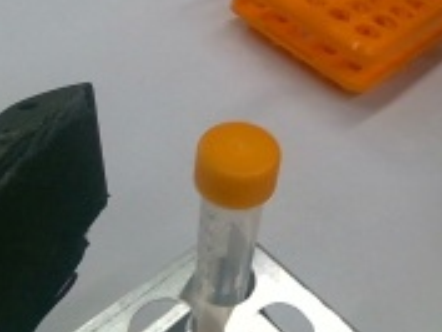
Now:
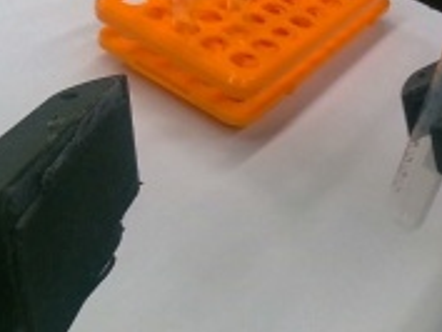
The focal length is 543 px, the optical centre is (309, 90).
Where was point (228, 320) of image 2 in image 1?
[349, 254]
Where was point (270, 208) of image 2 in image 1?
[383, 166]
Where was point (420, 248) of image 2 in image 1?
out of view
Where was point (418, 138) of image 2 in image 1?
moved
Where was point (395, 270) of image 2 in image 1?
out of view
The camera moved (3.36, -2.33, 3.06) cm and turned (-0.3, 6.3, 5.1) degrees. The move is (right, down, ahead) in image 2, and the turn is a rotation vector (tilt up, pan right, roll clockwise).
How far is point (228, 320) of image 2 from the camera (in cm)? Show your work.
In image 1: (349, 254)
Lens distortion: small
With the camera's turn undone = (349, 254) rotated by (0.3, -6.3, -5.1) degrees = (303, 249)
Shift in x = 303 - 228 = 75 px
Pixels from centre = 303 - 309 = -6 px
Depth = (focal length · move right - pixels from centre · move ahead) / shift = (543 · 3.36 - (-6) · 3.06) / 75 = (1824.48 - (-18.36)) / 75 = 1842.84 / 75 = 24.6 cm
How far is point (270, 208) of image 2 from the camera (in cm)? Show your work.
In image 1: (383, 166)
Lens distortion: small
With the camera's turn undone = (383, 166) rotated by (0.3, -6.3, -5.1) degrees = (329, 158)
Shift in x = 329 - 270 = 59 px
Pixels from centre = 329 - 309 = 20 px
Depth = (focal length · move right - pixels from centre · move ahead) / shift = (543 · 3.36 - 20 · 3.06) / 59 = (1824.48 - 61.2) / 59 = 1763.28 / 59 = 29.9 cm
